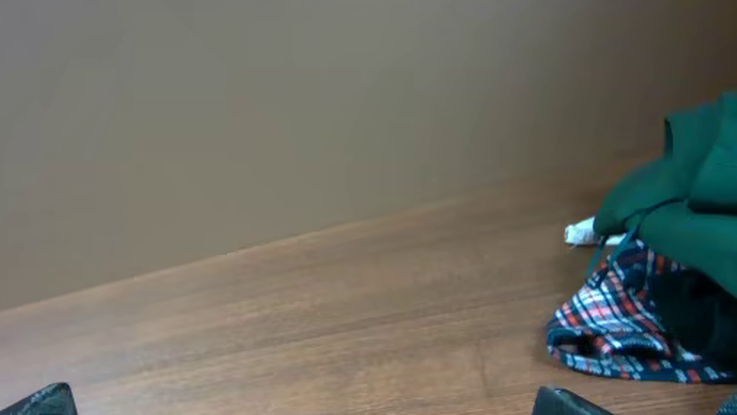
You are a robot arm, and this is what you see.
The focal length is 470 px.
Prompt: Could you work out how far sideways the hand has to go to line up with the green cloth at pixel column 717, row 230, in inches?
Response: 8.9 right

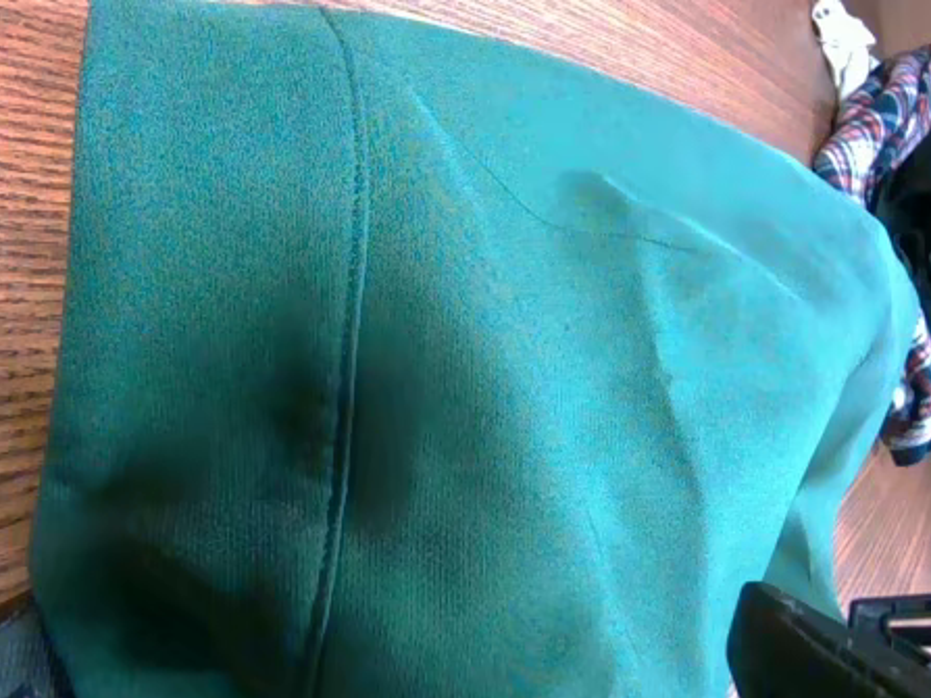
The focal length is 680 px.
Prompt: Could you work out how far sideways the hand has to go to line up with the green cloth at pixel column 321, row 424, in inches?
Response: 0.5 left

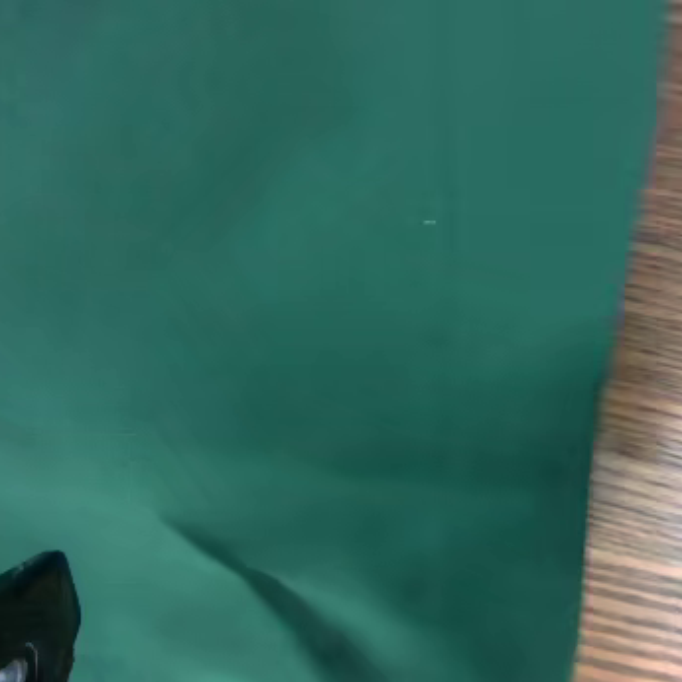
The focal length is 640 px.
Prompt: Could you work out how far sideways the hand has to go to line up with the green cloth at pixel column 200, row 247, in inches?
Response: 1.4 left

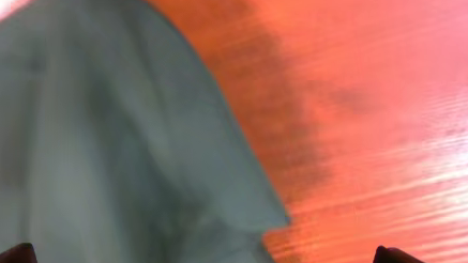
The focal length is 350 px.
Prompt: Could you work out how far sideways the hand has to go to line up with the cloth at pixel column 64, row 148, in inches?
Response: 4.2 left

